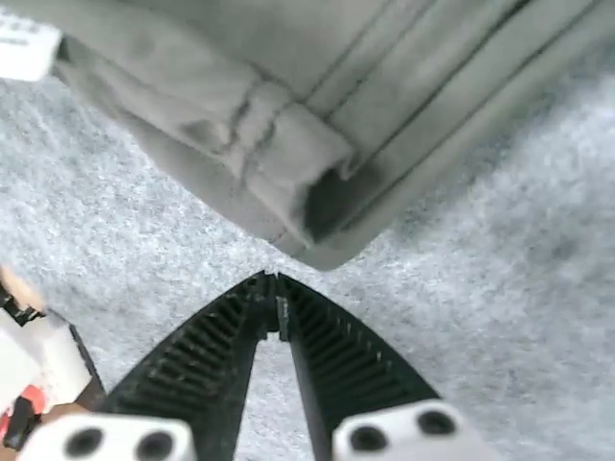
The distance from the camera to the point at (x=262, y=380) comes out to 21 cm.
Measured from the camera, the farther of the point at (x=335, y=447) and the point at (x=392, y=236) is the point at (x=392, y=236).
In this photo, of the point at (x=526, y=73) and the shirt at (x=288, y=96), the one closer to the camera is the point at (x=526, y=73).
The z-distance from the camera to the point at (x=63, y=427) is 7 cm.
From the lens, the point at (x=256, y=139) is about 12 cm away.
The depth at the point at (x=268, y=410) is 22 cm.
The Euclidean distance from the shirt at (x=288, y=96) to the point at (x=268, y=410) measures 17 cm.
